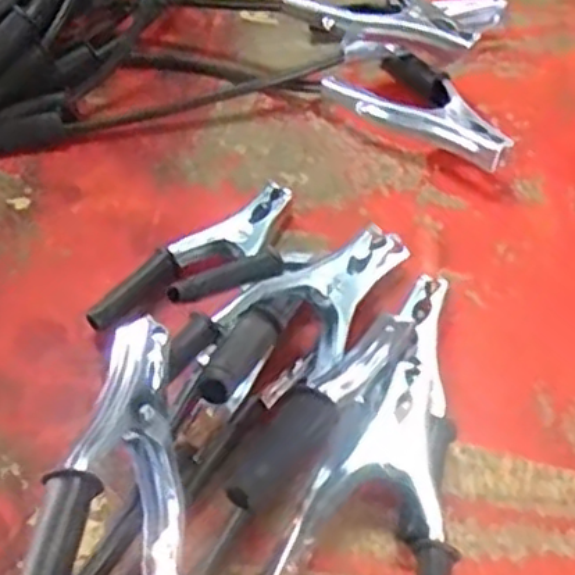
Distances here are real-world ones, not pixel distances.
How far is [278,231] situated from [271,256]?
0.070 m

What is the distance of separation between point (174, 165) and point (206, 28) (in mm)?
151

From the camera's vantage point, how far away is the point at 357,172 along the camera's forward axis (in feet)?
1.865

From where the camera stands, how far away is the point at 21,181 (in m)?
0.566

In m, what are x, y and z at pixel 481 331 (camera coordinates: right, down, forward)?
(0.112, 0.025, 0.495)

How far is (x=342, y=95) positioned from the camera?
1.955 ft

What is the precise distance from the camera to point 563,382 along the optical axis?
0.470 m

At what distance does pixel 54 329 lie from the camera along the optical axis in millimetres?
488

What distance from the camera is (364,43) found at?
1.976ft

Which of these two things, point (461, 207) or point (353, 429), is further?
point (461, 207)

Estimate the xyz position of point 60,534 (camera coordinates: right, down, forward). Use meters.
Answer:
(-0.086, 0.093, 0.318)

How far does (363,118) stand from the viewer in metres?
0.592

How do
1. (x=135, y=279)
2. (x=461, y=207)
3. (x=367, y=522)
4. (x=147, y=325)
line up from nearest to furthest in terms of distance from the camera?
(x=147, y=325) → (x=367, y=522) → (x=135, y=279) → (x=461, y=207)

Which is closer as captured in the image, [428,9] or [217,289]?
[217,289]

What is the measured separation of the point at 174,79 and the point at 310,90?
0.345 feet

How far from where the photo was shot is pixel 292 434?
0.373 metres

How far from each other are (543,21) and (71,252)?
408mm

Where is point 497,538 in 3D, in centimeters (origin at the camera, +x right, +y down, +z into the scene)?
(10.2, 12.1, 41.9)

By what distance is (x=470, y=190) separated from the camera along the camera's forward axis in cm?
55.5

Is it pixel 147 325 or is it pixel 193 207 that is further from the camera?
pixel 193 207

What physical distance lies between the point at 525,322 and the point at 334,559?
0.594ft

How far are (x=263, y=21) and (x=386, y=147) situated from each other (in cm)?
18.0

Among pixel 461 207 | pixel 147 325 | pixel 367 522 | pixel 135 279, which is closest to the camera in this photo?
pixel 147 325
